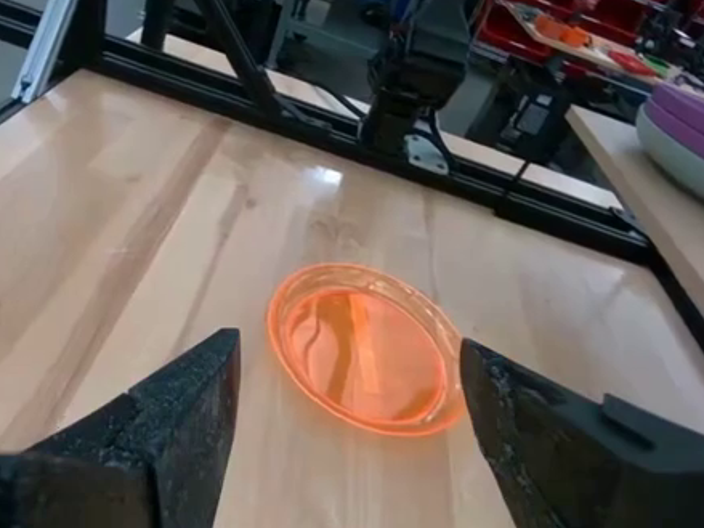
How far is the point at x=659, y=334 from where the picture was taken, in mm? Leave out the unit. Answer: 553
dist the point at x=656, y=58 to the point at x=659, y=334, in mm? Leave out the unit. Answer: 3077
Relative to the camera, is the point at x=409, y=387 farther off than the point at x=531, y=64? Answer: No.
